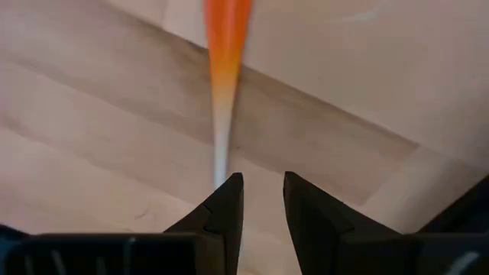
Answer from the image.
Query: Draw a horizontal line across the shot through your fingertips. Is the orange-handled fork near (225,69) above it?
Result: Yes
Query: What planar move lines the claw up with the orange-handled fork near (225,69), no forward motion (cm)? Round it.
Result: Left 2 centimetres; up 5 centimetres
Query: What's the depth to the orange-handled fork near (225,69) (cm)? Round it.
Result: Approximately 11 centimetres
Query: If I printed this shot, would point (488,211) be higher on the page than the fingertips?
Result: No
